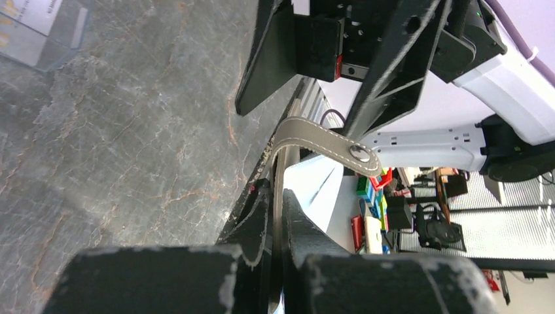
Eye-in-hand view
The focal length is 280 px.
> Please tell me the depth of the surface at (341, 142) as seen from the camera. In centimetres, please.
~12.6 cm
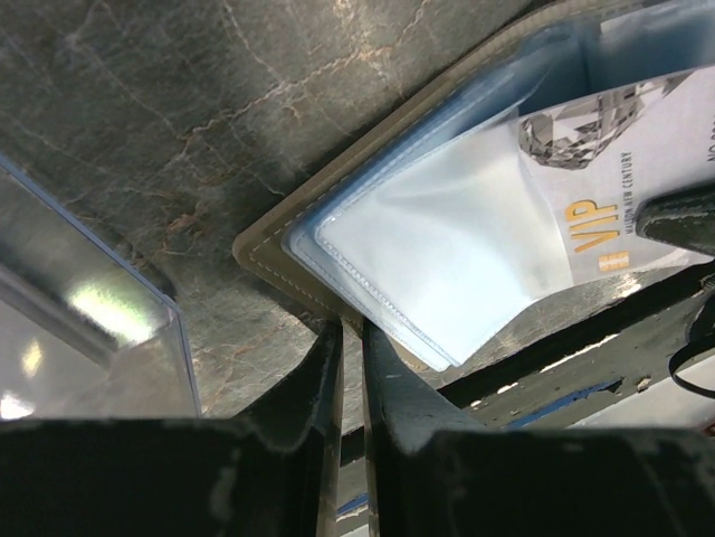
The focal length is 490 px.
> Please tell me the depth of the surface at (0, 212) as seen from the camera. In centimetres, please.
~8.5 cm
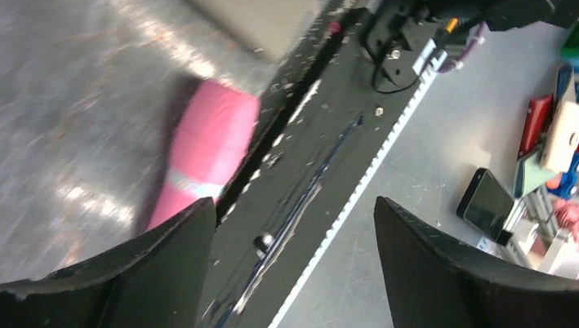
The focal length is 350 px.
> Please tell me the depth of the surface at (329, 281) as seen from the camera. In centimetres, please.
~38.1 cm
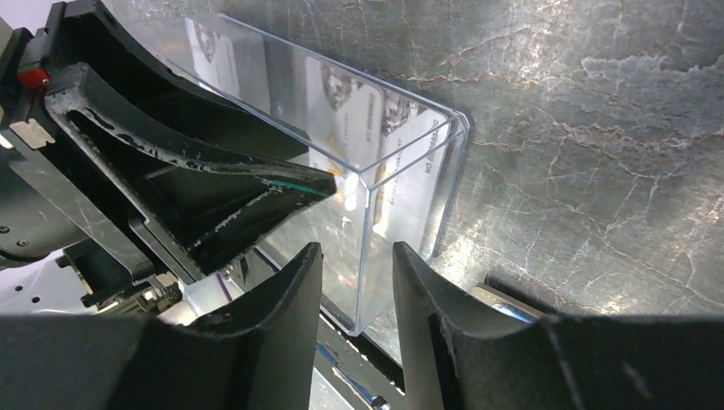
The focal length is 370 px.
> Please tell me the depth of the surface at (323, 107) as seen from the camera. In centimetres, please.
~21.0 cm
